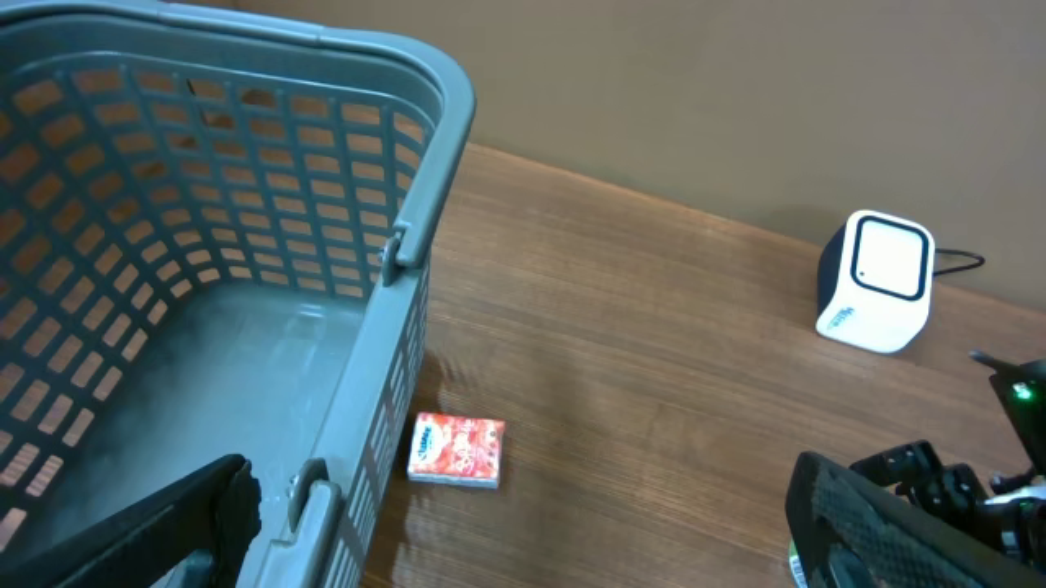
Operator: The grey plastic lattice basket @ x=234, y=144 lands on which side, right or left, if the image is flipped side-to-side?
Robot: Right.
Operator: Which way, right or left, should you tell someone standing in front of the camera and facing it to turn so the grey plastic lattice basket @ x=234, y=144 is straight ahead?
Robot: Right.
